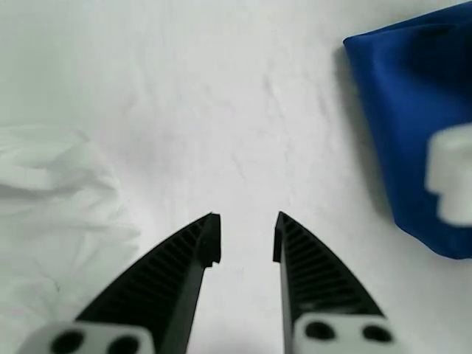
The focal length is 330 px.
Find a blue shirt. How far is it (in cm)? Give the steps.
Pixel: (420, 110)
Endpoints: (407, 21), (407, 231)
Size in the image = 231 - 21 = 210 px
Real size ≈ 13.2 cm
Distance from the camera = focal length × real size / size in the image = 330 × 13.2 / 210 = 20.7 cm
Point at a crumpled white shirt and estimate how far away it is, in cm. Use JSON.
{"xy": [52, 214], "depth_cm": 24.9}
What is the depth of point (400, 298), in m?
0.22
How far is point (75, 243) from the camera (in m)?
0.25
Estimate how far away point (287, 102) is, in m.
0.23
